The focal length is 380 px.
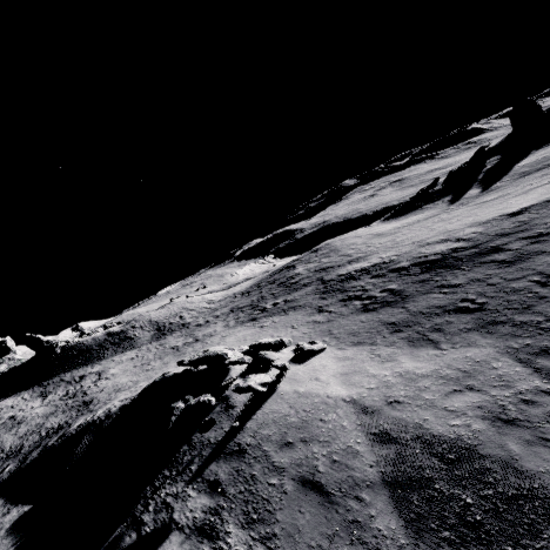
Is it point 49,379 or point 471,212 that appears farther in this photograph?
point 49,379

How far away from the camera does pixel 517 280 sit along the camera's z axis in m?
12.9

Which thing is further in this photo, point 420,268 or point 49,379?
point 49,379

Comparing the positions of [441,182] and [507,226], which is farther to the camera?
[441,182]

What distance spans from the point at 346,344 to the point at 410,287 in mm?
4461

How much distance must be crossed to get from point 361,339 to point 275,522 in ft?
24.2

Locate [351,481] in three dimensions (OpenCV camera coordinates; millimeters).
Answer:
(1555, 4289, 7923)

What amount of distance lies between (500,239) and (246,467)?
47.3ft

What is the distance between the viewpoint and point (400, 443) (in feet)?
27.3

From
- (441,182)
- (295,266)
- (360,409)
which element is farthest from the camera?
(441,182)

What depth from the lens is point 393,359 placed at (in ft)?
37.8

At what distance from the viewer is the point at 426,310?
44.9ft

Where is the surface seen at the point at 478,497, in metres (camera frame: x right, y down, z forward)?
(3.43, 3.80, 6.71)

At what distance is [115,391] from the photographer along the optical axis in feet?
72.0

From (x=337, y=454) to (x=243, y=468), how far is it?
7.67 ft

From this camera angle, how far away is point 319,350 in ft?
45.3

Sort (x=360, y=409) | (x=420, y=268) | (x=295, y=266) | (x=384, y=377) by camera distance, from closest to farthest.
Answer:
1. (x=360, y=409)
2. (x=384, y=377)
3. (x=420, y=268)
4. (x=295, y=266)

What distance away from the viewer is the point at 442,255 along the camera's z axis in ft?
60.2

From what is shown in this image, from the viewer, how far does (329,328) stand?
15.9m

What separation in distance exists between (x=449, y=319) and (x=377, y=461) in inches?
237

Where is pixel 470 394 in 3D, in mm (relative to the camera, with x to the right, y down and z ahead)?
(4363, 2714, 8914)

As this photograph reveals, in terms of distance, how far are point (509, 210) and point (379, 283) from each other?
858 cm

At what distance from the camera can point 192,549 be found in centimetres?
738
